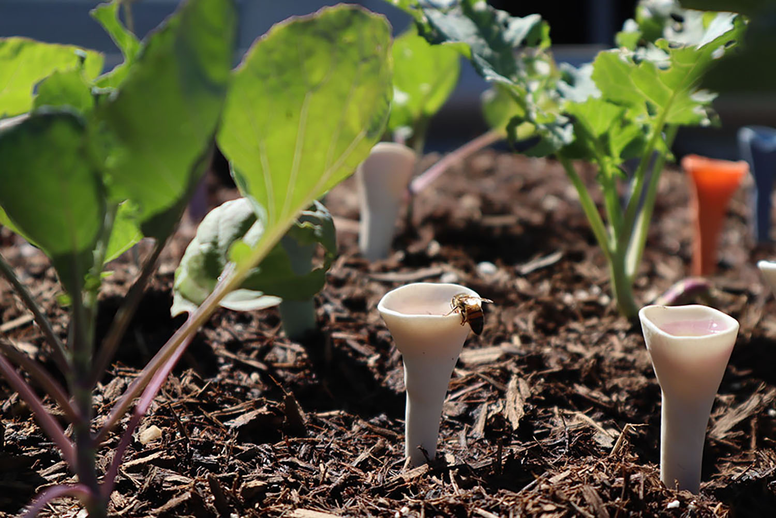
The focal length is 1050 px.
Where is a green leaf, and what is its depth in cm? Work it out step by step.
Location: (307, 110)
Edge pixels: (255, 208), (360, 10)
Size in pixels = sqrt((360 - 255)**2 + (208 - 10)**2) = 224 px
Real size ~ 5.9 cm
Depth = focal length * real size / size in pixels = 1050 * 5.9 / 224 = 27.7 cm
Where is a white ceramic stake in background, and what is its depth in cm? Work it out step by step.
Location: (687, 381)
Edge pixels: (681, 488), (691, 305)
Size in pixels = sqrt((691 - 681)**2 + (488 - 305)**2) = 183 px
Real size ~ 5.6 cm
Depth = focal length * real size / size in pixels = 1050 * 5.6 / 183 = 32.1 cm
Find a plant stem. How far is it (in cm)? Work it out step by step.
Location: (85, 368)
Edge pixels: (90, 517), (111, 205)
Size in pixels = sqrt((111 - 90)**2 + (517 - 205)**2) = 313 px
Real size ~ 8.5 cm
Depth = focal length * real size / size in pixels = 1050 * 8.5 / 313 = 28.5 cm
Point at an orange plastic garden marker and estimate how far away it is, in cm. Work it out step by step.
Location: (711, 204)
Edge pixels: (701, 274), (715, 159)
Size in pixels = sqrt((715 - 701)**2 + (274 - 159)**2) = 116 px
Real size ~ 5.8 cm
Depth = focal length * real size / size in pixels = 1050 * 5.8 / 116 = 52.5 cm
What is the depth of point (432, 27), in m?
0.41
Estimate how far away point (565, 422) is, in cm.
36.9
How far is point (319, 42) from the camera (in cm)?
27.2
